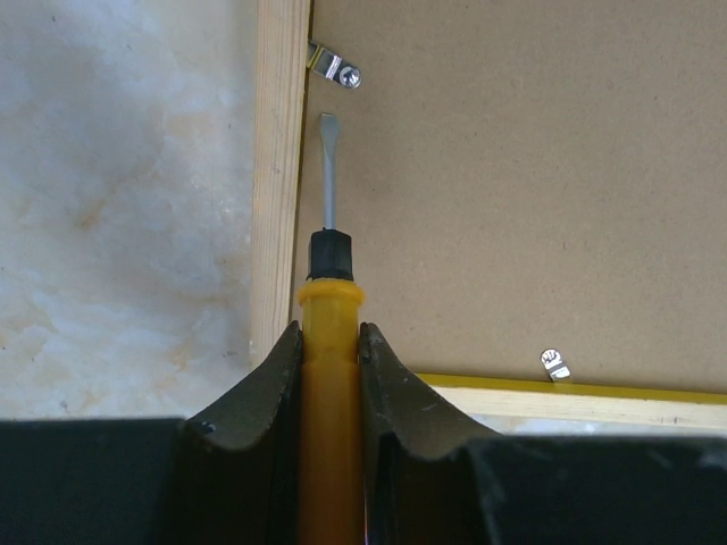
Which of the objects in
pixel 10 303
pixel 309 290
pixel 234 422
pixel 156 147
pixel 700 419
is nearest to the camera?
pixel 234 422

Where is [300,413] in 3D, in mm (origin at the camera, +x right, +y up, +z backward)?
(-15, -32, -112)

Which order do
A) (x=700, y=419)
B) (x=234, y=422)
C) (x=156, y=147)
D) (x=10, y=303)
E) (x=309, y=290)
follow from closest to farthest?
(x=234, y=422) → (x=309, y=290) → (x=156, y=147) → (x=10, y=303) → (x=700, y=419)

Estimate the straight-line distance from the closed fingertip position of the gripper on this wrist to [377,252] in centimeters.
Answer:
5.3

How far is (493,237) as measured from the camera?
192 millimetres

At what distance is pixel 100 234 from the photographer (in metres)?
0.190

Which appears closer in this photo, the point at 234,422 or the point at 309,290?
the point at 234,422

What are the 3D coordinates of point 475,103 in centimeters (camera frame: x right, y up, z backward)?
(3.8, 5.7, -16.8)

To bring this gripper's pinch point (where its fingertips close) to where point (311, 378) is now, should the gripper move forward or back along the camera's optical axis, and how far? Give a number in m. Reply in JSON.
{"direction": "back", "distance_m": 0.029}

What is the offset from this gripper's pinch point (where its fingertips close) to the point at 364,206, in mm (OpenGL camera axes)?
(9, 44, -34)

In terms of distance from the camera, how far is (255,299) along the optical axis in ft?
0.683

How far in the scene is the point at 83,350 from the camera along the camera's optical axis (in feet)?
0.704

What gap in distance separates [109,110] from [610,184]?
0.601 ft

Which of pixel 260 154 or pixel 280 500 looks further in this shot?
pixel 260 154

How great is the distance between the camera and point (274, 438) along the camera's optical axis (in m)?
0.080

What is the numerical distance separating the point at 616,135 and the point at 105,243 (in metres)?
0.197

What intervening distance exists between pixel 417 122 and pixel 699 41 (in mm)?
93

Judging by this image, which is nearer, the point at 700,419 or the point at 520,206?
the point at 520,206

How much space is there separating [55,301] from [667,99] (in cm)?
24.8

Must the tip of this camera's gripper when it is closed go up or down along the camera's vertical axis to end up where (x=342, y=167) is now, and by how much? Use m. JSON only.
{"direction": "up", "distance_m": 0.057}

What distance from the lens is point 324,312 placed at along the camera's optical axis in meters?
0.131

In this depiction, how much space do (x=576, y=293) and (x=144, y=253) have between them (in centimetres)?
17.7

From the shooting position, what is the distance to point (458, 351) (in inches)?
8.55

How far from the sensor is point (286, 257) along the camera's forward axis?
19.9cm

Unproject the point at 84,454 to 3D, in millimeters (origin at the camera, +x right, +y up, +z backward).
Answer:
(-19, -13, -32)

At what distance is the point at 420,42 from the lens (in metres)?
0.158
